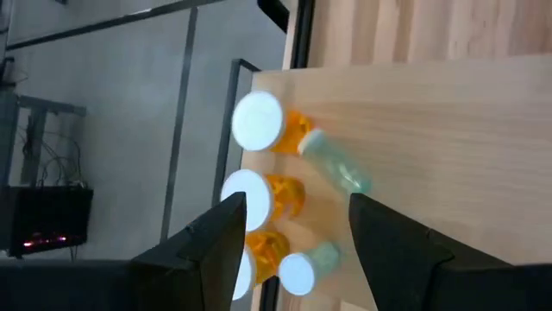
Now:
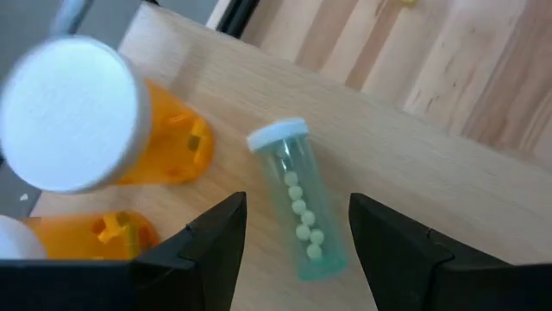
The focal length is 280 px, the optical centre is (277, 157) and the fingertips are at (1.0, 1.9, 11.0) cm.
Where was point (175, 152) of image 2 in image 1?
[296, 134]
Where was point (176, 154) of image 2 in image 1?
[296, 135]
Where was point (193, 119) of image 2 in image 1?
[299, 117]
